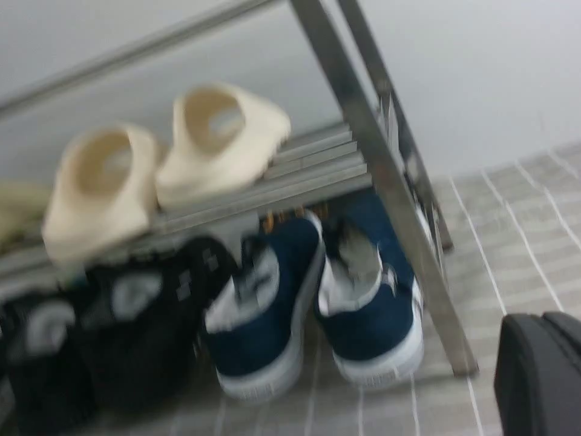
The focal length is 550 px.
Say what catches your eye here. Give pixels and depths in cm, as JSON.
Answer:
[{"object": "shoes", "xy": [266, 314], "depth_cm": 45.5}]

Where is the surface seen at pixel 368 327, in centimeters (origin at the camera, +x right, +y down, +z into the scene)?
(5.8, 8.2, 40.5)

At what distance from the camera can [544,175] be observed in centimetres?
66.7

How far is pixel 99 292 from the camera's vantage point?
1.983 feet

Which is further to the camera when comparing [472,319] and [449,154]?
[449,154]

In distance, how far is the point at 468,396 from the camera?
433 mm

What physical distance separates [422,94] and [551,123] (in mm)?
175

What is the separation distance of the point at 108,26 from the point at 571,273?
62.2cm

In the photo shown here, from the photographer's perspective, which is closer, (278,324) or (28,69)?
(278,324)

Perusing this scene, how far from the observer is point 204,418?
1.805ft

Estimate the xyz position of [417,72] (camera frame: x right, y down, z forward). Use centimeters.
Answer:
(17.0, -19.4, 73.2)

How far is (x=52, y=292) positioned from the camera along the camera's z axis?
2.043ft

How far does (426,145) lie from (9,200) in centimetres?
53.2

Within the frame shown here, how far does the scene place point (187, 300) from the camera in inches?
21.95

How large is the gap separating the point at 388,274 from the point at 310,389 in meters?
0.161

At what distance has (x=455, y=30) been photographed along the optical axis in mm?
694

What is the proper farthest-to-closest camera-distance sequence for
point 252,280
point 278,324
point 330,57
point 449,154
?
point 449,154
point 252,280
point 278,324
point 330,57

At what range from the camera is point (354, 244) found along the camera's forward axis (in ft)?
1.643
